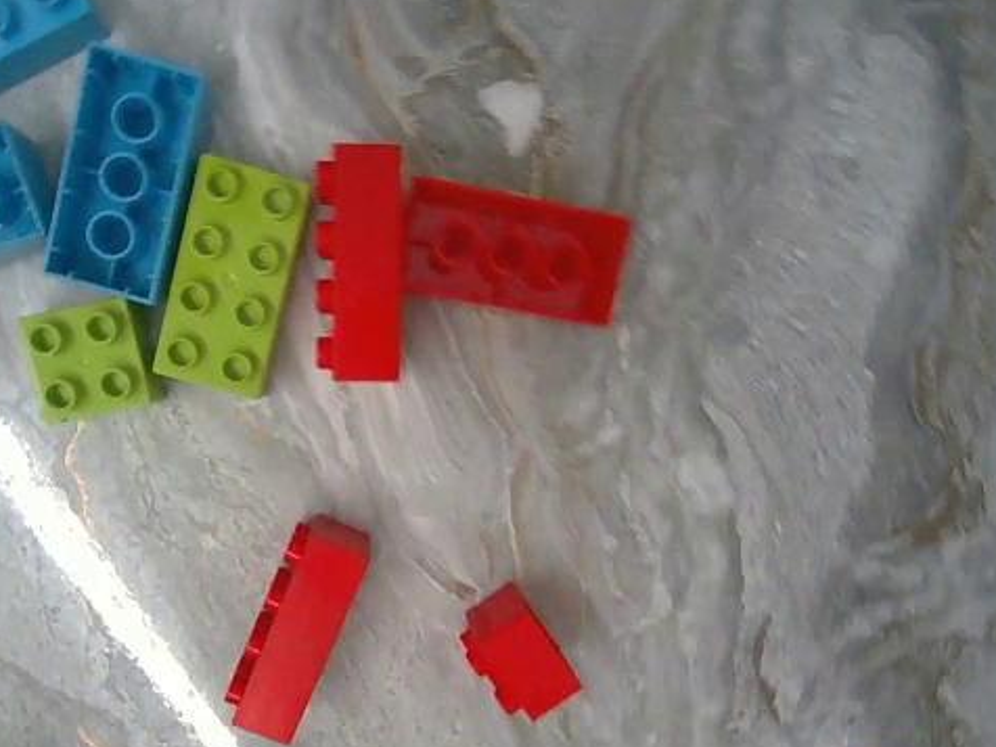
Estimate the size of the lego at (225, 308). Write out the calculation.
Actual span ~ 6.3 cm
Edge pixels: (207, 386), (258, 168)
Span in the image = sqrt((258 - 207)**2 + (386 - 168)**2) = 224 px
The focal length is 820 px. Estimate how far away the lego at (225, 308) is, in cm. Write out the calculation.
Depth = focal length * actual span / span in the image = 820 * 6.3 / 224 = 23.1 cm
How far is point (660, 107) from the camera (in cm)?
25.1
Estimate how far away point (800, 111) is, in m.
0.253
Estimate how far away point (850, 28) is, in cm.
25.0
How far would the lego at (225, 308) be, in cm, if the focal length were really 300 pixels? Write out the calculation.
Depth = focal length * actual span / span in the image = 300 * 6.3 / 224 = 8.4 cm
